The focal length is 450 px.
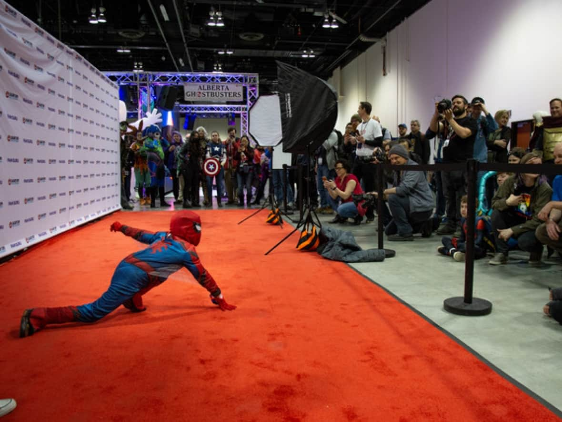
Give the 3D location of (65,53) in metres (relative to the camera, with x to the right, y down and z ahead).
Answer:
(-2.81, -2.04, 5.86)

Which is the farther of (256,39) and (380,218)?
(256,39)

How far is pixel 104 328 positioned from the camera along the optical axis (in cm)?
242

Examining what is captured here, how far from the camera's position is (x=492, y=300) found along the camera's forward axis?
288 cm

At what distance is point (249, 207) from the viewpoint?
31.7 ft

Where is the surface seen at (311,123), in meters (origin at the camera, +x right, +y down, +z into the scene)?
(0.31, -0.88, 4.51)

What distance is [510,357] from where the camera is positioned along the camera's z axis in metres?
2.03

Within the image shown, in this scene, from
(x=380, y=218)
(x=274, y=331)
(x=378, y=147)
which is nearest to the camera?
(x=274, y=331)

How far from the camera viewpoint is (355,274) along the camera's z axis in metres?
3.60

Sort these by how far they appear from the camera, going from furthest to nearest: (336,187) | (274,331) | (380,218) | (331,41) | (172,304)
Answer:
1. (331,41)
2. (336,187)
3. (380,218)
4. (172,304)
5. (274,331)

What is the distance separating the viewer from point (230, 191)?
10.4 metres

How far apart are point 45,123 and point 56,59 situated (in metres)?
0.96

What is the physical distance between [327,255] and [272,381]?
2.47 m

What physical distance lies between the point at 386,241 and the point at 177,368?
12.0 feet

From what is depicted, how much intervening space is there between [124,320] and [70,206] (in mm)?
4011

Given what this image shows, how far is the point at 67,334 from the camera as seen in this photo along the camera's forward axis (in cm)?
234

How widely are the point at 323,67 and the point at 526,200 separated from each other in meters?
16.5

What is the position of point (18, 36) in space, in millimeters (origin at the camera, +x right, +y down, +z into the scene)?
(-2641, -1756, 4543)

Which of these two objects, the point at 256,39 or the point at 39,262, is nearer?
the point at 39,262

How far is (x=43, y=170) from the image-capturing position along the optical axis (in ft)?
16.4

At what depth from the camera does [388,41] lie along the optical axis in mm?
12750

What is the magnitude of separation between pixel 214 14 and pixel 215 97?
371cm
